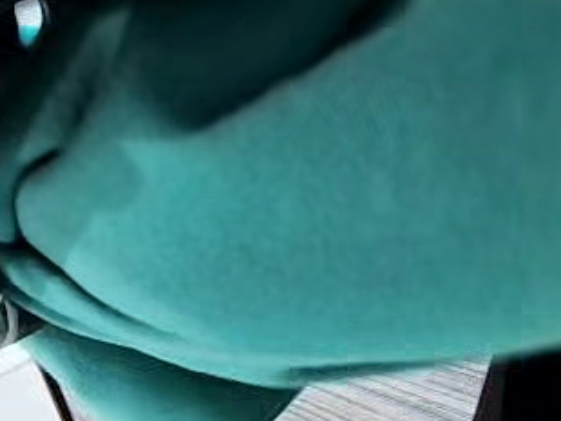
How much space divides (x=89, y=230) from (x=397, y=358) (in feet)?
0.188

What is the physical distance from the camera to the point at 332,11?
0.084 metres

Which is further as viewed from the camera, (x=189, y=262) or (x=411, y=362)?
(x=411, y=362)

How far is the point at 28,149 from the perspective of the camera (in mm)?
67

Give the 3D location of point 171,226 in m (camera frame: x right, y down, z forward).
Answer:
(-0.014, 0.002, 0.068)

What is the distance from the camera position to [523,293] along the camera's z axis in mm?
98

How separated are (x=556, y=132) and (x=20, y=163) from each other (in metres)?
0.077

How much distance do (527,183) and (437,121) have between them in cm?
1.8

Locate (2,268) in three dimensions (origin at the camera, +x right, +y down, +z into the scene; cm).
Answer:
(-4.2, 0.8, 7.7)

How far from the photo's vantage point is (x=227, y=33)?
0.081m

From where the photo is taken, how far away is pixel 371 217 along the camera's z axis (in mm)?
87

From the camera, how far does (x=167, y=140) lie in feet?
0.261

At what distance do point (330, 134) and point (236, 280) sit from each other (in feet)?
0.085

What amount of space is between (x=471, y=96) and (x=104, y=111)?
5.2 cm

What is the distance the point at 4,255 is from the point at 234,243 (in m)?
0.035

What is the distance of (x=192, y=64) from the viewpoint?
0.080m

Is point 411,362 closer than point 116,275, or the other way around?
point 116,275

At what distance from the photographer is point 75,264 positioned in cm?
7.1

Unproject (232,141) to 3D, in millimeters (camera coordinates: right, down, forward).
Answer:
(-7, -10, 81)

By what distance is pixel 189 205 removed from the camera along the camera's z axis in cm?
6.8
